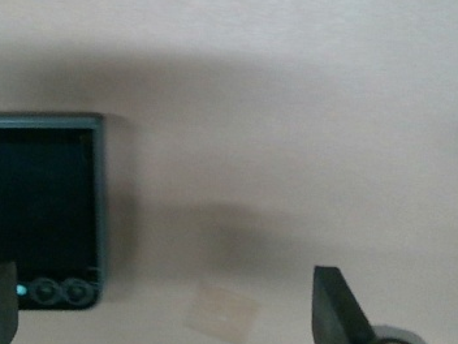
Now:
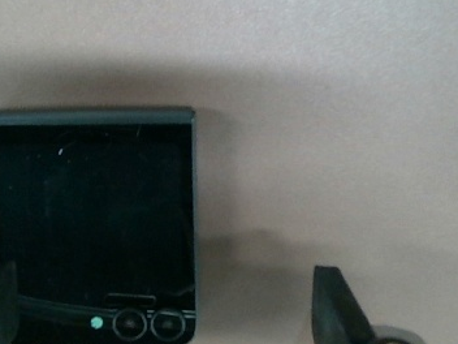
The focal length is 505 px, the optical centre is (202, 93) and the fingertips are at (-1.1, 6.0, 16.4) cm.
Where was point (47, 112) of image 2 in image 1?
out of view
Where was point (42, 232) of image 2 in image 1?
out of view
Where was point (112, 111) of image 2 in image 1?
[29, 116]
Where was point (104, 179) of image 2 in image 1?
[19, 171]
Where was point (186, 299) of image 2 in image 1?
[91, 271]
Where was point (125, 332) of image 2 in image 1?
[41, 297]
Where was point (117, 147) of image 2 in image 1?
[34, 147]
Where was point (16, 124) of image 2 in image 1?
out of view
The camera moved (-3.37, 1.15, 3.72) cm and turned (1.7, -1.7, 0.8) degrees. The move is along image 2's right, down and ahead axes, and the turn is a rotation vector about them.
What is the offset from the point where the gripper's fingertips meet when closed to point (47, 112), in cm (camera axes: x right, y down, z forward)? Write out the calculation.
Same point in image 1: out of view, so can't triangulate
Depth by eye ≈ 16.7 cm
Right of the camera = (x - centre x) · depth / focal length = (47 - 202) · 16.7 / 505 = -5.1 cm
Down from the camera = (y - centre y) · depth / focal length = (112 - 93) · 16.7 / 505 = 0.6 cm
Offset = (right, down, depth) - fingertips = (-5.1, 0.6, 16.7) - (-1.1, 6.0, 16.4) = (-4.0, -5.4, 0.3) cm
Between the fingers? no
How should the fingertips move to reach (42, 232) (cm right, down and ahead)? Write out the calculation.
Same point in image 1: out of view, so can't triangulate
Depth by eye ≈ 16.4 cm
Right of the camera = (x - centre x) · depth / focal length = (42 - 202) · 16.4 / 505 = -5.2 cm
Down from the camera = (y - centre y) · depth / focal length = (232 - 93) · 16.4 / 505 = 4.5 cm
Offset = (right, down, depth) - fingertips = (-5.2, 4.5, 16.4) - (-1.1, 6.0, 16.4) = (-4.1, -1.5, 0.0) cm
Between the fingers? maybe
